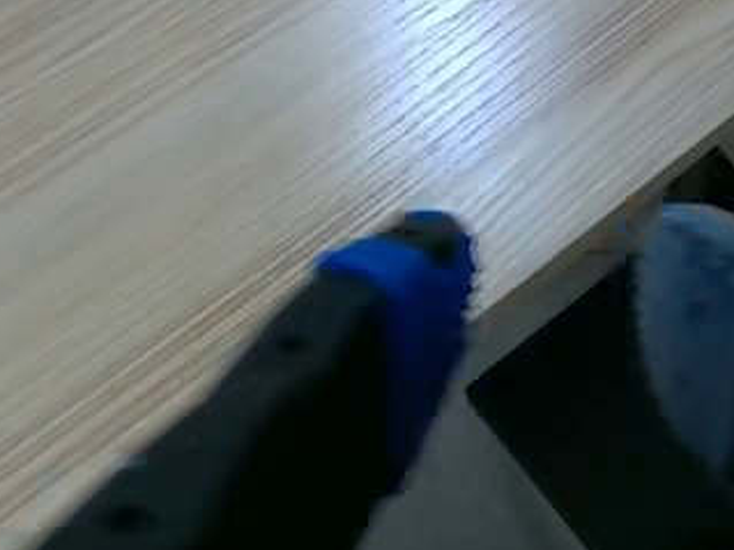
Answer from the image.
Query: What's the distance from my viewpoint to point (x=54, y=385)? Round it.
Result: I'd estimate 0.28 m.
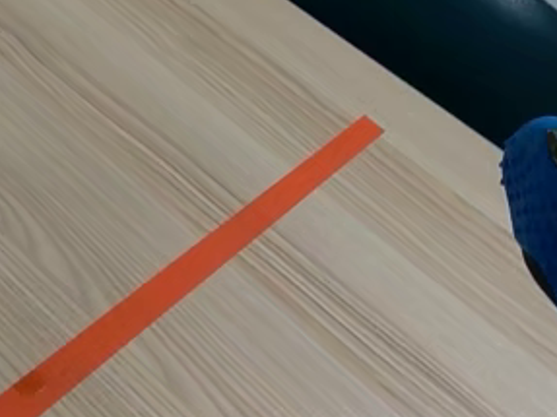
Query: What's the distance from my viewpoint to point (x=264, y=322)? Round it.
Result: I'd estimate 0.43 m.
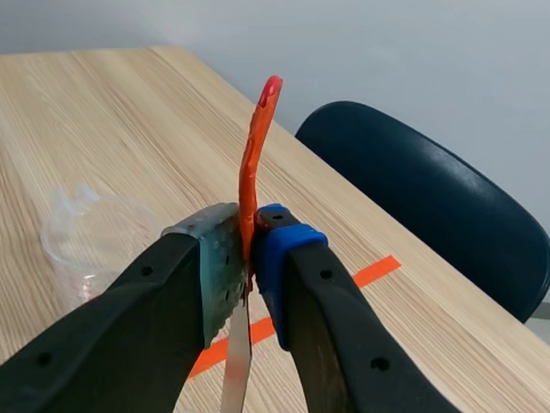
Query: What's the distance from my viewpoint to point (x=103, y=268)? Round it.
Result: I'd estimate 0.45 m.
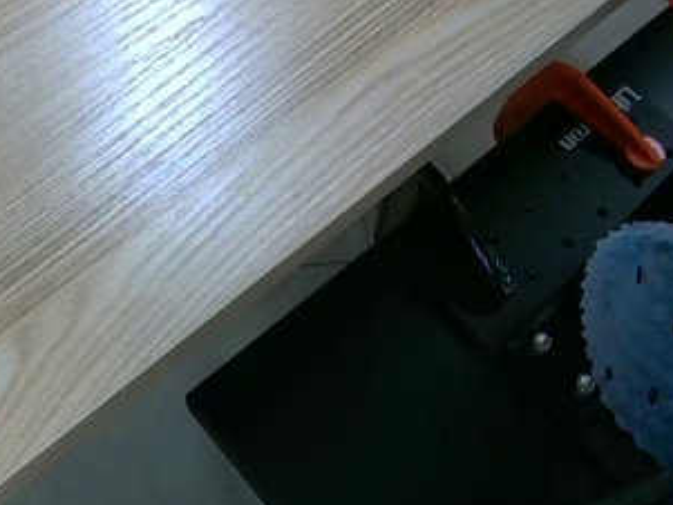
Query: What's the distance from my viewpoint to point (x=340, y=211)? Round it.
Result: I'd estimate 0.28 m.
